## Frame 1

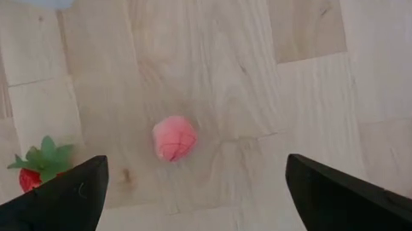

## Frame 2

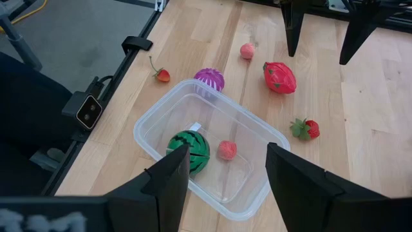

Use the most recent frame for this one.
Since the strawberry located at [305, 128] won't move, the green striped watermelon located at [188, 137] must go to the right in the image to meet it.
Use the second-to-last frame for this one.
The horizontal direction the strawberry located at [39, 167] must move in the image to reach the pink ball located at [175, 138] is right.
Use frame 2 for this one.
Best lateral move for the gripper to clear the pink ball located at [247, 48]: left.
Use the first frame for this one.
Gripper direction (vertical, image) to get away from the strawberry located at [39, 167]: up.
